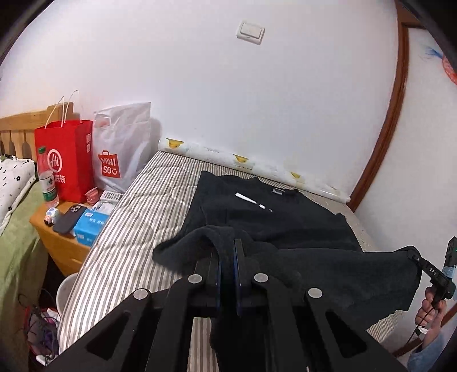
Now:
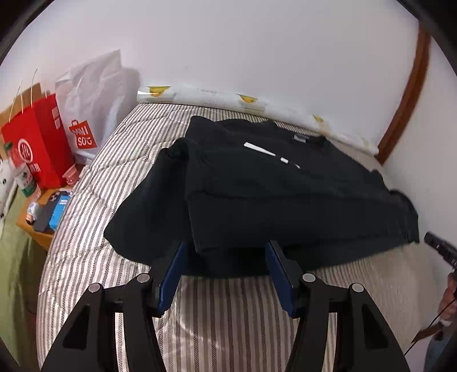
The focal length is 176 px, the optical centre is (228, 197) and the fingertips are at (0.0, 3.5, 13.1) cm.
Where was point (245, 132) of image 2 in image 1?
[237, 185]
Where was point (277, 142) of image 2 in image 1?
[259, 193]
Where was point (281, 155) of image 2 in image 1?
[260, 203]
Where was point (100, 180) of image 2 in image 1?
[137, 203]
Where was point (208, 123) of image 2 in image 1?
[212, 177]
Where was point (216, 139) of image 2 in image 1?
[217, 190]
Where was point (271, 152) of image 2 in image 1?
[254, 200]
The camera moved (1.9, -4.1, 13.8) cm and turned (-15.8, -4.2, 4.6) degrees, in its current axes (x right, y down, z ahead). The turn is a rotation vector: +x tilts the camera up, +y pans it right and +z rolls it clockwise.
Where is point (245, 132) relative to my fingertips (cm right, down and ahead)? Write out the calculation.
In image 1: (237, 185)
Lens distortion: small
Corrected for the turn = (237, 185) rotated by (15.8, 4.2, -4.6) degrees = (248, 132)
Disparity in x = 248 - 245 = 3 px, too small to triangulate
Estimated depth ≈ 33.3 cm
Right of the camera ≈ 3.5 cm
Down from the camera ≈ -13.0 cm
Offset = (right, down, depth) - fingertips = (3.5, -13.0, 33.3) - (0.0, 3.5, 13.1) = (3.5, -16.5, 20.2) cm
Between the fingers? no
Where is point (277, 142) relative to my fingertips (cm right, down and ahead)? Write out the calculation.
In image 1: (259, 193)
Lens distortion: small
Corrected for the turn = (259, 193) rotated by (15.8, 4.2, -4.6) degrees = (272, 139)
Disparity in x = 272 - 277 = -5 px, too small to triangulate
Estimated depth ≈ 33.1 cm
Right of the camera ≈ 9.8 cm
Down from the camera ≈ -11.0 cm
Offset = (right, down, depth) - fingertips = (9.8, -11.0, 33.1) - (0.0, 3.5, 13.1) = (9.8, -14.5, 20.0) cm
Between the fingers? no
